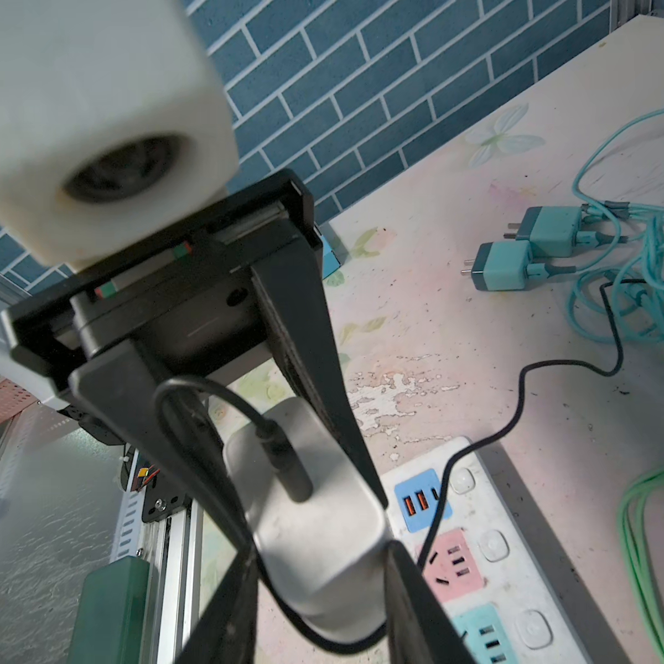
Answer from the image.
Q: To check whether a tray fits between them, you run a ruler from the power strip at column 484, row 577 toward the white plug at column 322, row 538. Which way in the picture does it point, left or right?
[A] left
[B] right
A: A
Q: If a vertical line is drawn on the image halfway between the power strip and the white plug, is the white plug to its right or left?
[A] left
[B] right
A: A
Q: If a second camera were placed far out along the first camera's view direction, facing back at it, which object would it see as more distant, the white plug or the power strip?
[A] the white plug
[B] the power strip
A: A
